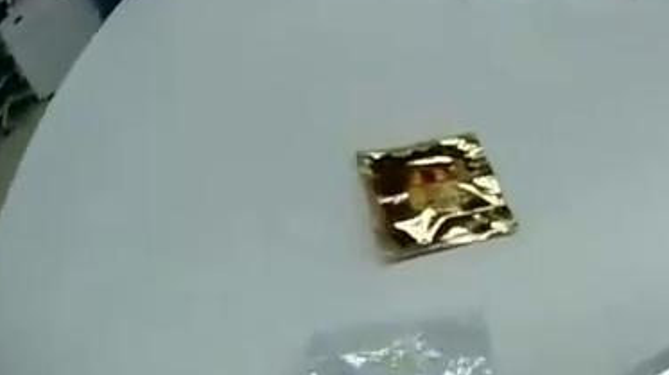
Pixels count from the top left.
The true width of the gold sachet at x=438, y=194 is 6.3 centimetres.
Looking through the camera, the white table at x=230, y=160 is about 19.2 centimetres away.
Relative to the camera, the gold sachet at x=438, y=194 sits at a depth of 17.5 centimetres.
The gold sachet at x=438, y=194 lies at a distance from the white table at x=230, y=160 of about 11.4 centimetres.
